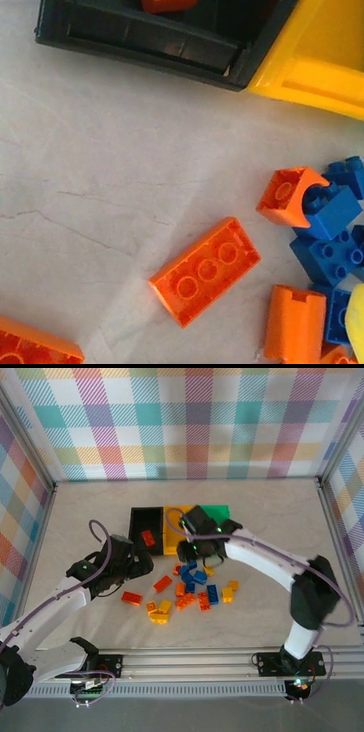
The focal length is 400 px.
(1) what's the side-to-side gap from the fingers to the black bin near (79, 23)
In mm, please. Digits only. Positive means right.
Solution: -32
(2) How big a vertical shift, in the end effector's frame, aims the gripper at the loose orange brick near (8, 362)? In mm, please. Digits only. Positive means down.
Solution: 98
(3) Please estimate how far the black bin near (79, 23) lies ahead of the gripper tips along its pointing axis. In mm, please. Digits only.
Solution: 138
(4) is the gripper right of the loose orange brick near (8, 362)
Write 1 for yes and 0 for no.
Solution: 1
(5) How far ahead along the tool axis is the loose orange brick near (8, 362) from the TCP? In mm, please. Digits only.
Solution: 58
